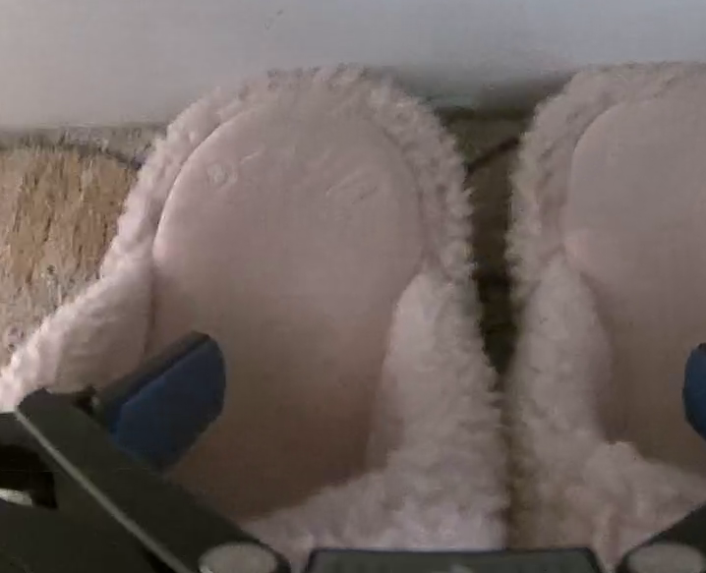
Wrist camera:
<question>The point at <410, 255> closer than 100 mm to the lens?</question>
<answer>no</answer>
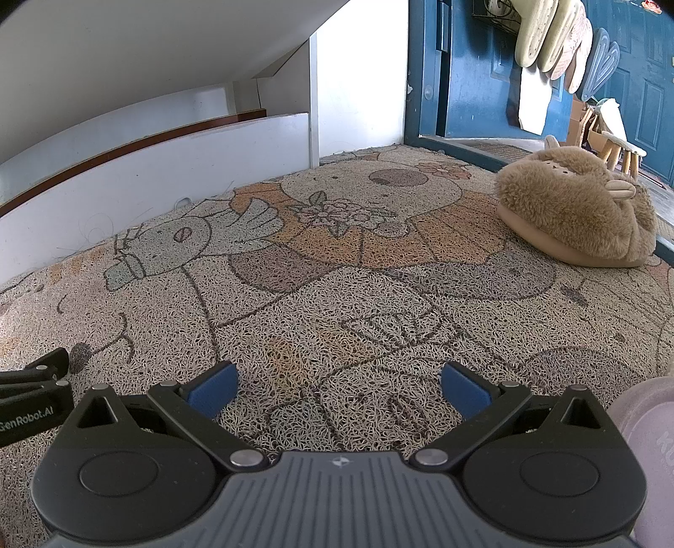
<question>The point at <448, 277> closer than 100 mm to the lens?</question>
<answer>no</answer>
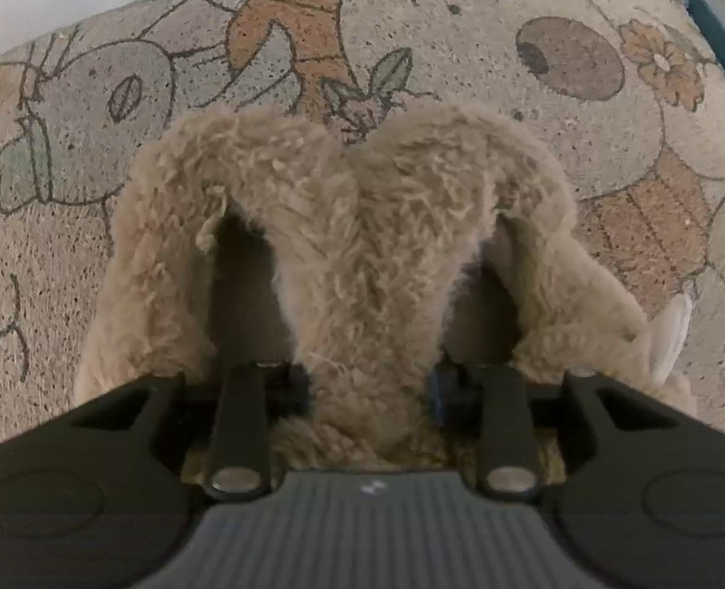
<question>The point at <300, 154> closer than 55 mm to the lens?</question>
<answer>no</answer>
